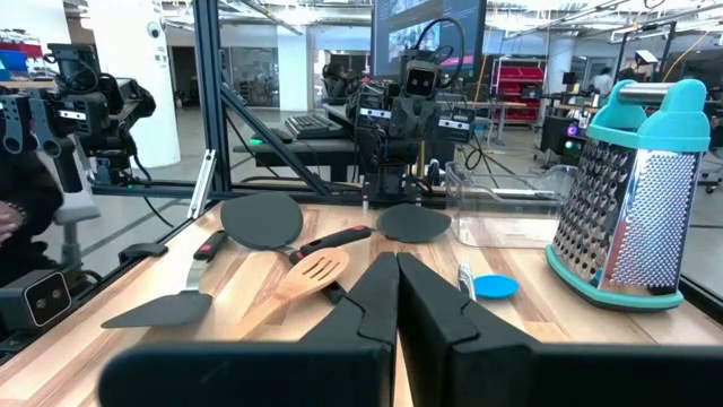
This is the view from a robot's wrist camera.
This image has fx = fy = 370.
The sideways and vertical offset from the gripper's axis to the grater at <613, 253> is 27 centimeters right and 14 centimeters down.
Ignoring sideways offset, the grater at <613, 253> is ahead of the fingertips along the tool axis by 27 centimeters.
